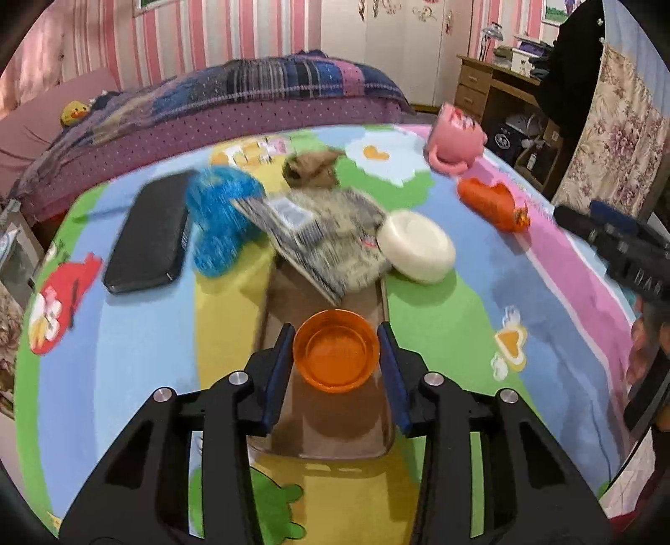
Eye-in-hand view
Input: Find the depth of the surface at x=508, y=170. Give it in inches. Just the number.
Output: 12.6
Input: Guess how far the surface at x=323, y=472 is from the lens. Give it in inches. Just the number.
Output: 3.9
Input: Work out how much farther the surface at x=362, y=212 lies from the camera than the surface at x=429, y=347 does. Give it in inches. Just the number.
Output: 2.1
Input: How far do you reckon the surface at x=429, y=347 is from the surface at x=222, y=399? Give it in inches. Just the number.
Output: 4.8
Input: Judging from the image, how far is the surface at x=362, y=212 from the surface at x=508, y=170? Give it in inches. Just the number.
Output: 11.8
